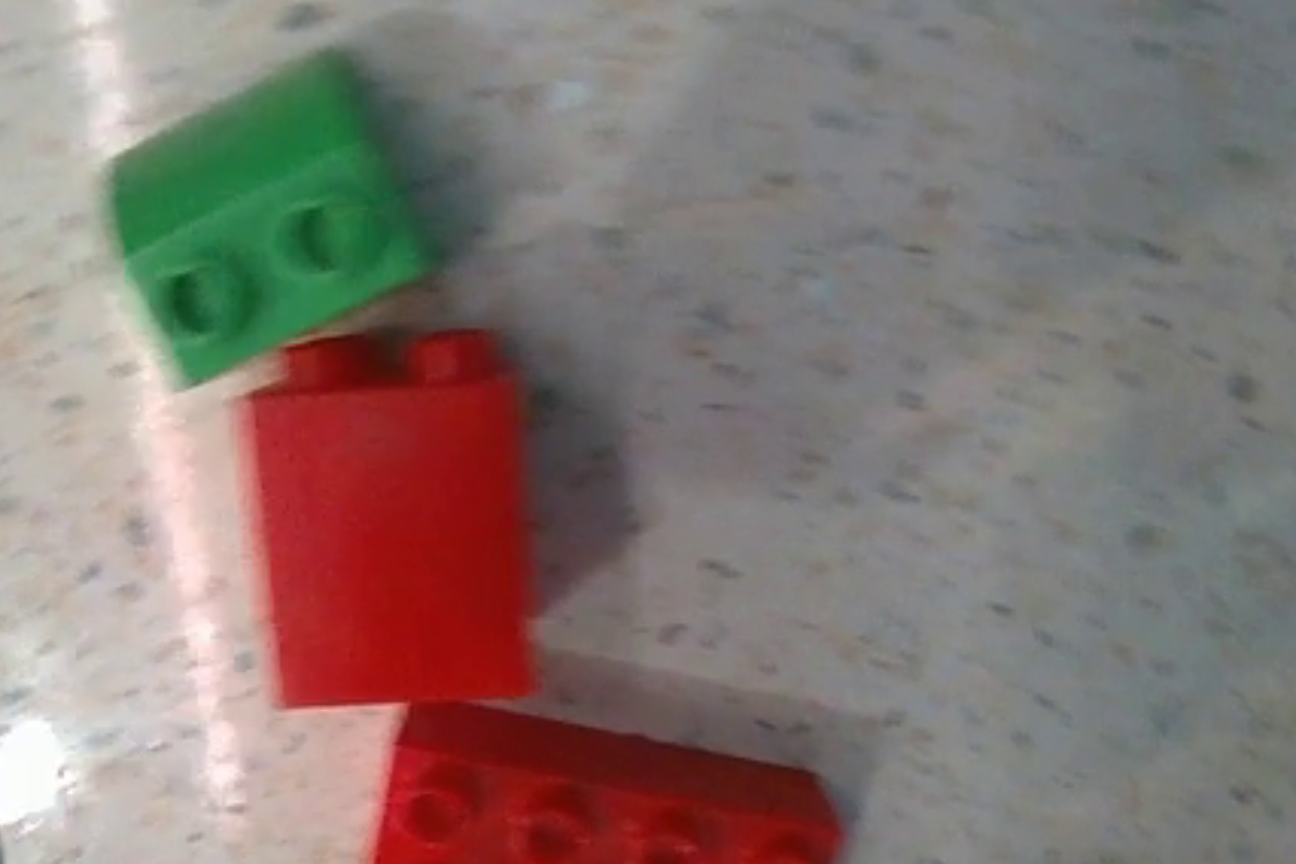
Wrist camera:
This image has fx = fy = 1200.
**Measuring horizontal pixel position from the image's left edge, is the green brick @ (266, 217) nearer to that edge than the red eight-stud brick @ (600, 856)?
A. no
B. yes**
B.

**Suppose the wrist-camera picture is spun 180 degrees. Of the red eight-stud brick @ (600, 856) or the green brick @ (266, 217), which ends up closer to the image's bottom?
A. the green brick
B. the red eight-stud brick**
A.

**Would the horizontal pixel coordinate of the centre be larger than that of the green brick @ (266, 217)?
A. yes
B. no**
A.

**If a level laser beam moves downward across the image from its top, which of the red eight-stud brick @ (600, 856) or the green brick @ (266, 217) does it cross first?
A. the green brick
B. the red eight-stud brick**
A.

